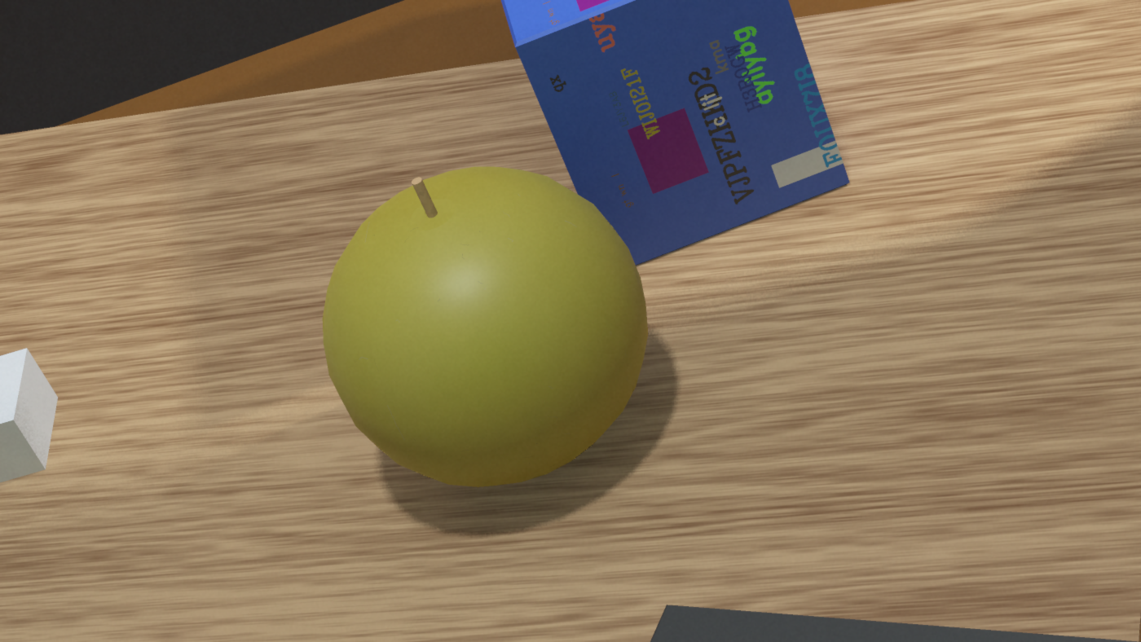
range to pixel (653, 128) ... 0.65 meters
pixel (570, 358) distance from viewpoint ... 0.59 meters
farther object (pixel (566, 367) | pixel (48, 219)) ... Pixel (48, 219)
